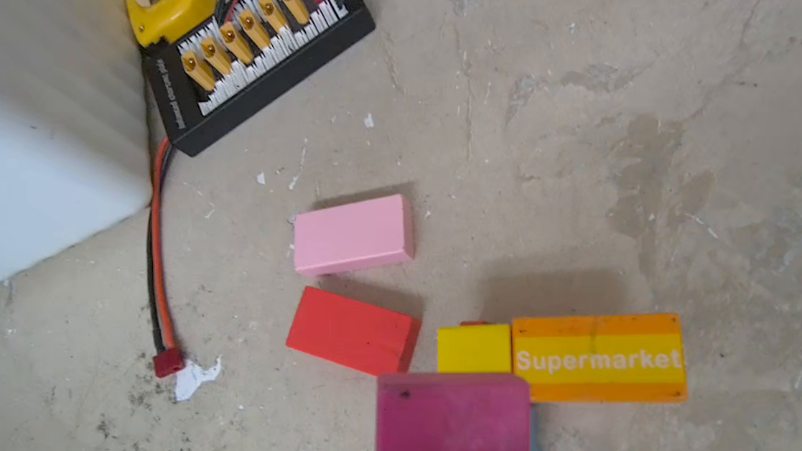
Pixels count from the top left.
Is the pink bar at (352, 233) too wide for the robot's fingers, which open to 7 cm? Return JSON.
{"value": false}
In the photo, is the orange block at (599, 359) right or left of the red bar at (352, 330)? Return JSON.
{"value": "right"}
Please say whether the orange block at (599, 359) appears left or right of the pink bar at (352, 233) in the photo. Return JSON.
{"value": "right"}
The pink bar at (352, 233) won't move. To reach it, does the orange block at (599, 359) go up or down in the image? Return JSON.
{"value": "up"}
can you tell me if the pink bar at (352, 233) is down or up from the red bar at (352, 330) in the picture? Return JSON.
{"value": "up"}
